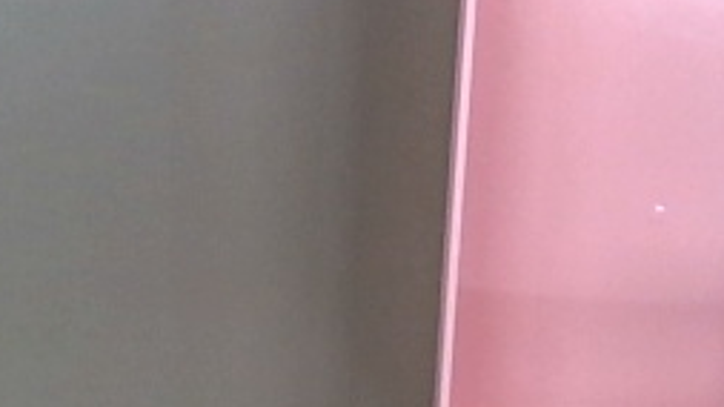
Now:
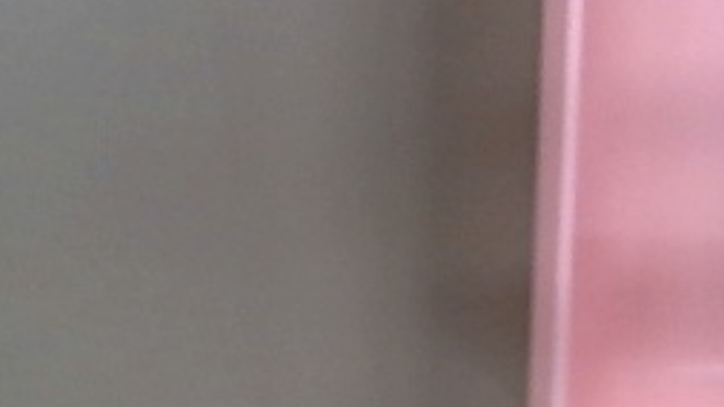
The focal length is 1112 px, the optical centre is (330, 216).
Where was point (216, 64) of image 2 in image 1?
[167, 118]
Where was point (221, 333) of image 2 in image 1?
[156, 360]
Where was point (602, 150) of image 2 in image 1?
[501, 214]
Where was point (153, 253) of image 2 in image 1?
[100, 282]
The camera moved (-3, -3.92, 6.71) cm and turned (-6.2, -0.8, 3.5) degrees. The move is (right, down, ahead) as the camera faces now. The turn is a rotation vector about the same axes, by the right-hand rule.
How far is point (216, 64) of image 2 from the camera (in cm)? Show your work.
In image 1: (167, 118)
Lens distortion: small
Corrected for the turn = (167, 118) rotated by (6.2, 0.8, -3.5) degrees = (171, 5)
Parallax in y = 5 - 64 = -59 px
Pixels from centre = 5 - 216 = -211 px
Depth = (focal length * move down - pixels from centre * move ahead) / parallax = (1112 * (-3.92) - (-211) * 6.71) / (-59) = (-4359.04 - (-1415.81)) / (-59) = -2943.23 / (-59) = 49.9 cm
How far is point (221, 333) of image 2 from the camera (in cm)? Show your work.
In image 1: (156, 360)
Lens distortion: small
Corrected for the turn = (156, 360) rotated by (6.2, 0.8, -3.5) degrees = (179, 249)
Parallax in y = 249 - 333 = -84 px
Pixels from centre = 249 - 216 = 33 px
Depth = (focal length * move down - pixels from centre * move ahead) / parallax = (1112 * (-3.92) - 33 * 6.71) / (-84) = (-4359.04 - 221.43) / (-84) = -4580.47 / (-84) = 54.5 cm
